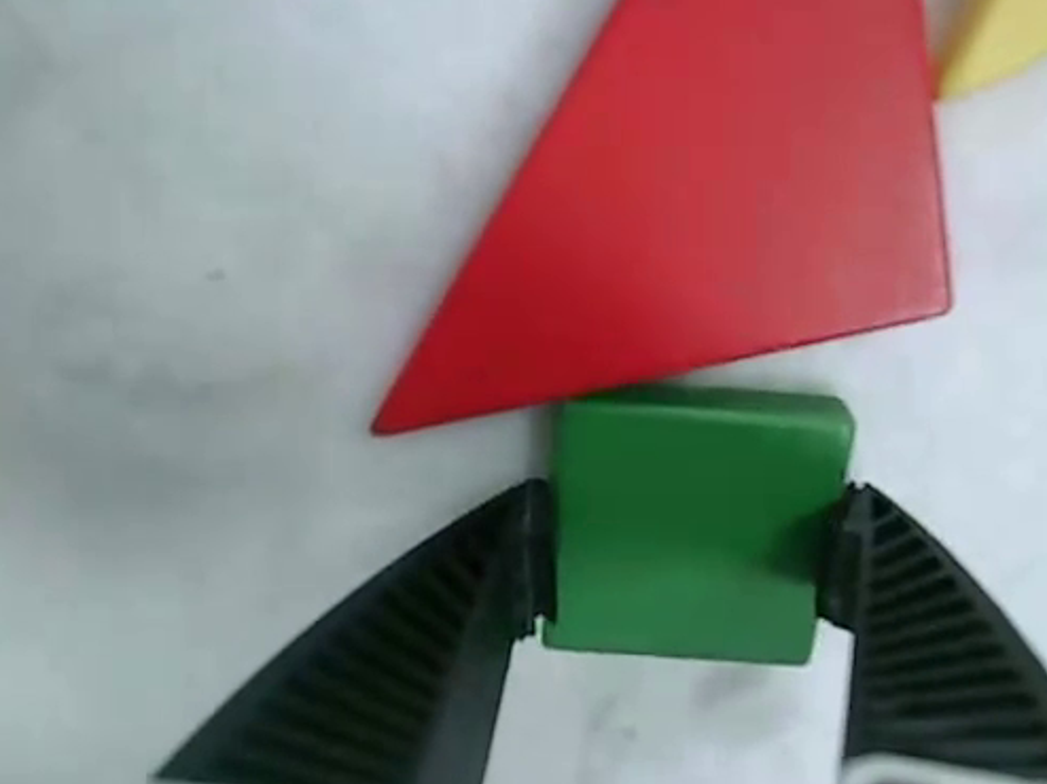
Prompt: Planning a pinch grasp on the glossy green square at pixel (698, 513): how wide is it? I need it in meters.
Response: 0.033 meters

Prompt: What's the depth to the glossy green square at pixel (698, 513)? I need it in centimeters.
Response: 11.7 centimeters

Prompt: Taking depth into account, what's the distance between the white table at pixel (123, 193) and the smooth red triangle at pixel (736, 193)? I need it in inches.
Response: 2.7 inches

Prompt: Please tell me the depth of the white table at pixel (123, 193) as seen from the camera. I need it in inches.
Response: 4.3 inches

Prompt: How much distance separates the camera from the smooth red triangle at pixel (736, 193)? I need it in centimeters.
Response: 10.3 centimeters

